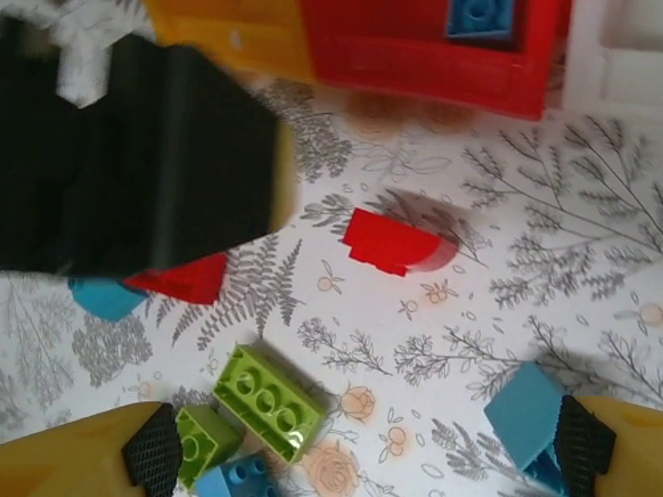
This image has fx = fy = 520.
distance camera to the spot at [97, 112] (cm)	13.1
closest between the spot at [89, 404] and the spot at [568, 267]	spot at [568, 267]
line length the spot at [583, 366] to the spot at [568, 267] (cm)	4.4
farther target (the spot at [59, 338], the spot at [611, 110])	spot at [59, 338]
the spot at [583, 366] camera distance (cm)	22.5
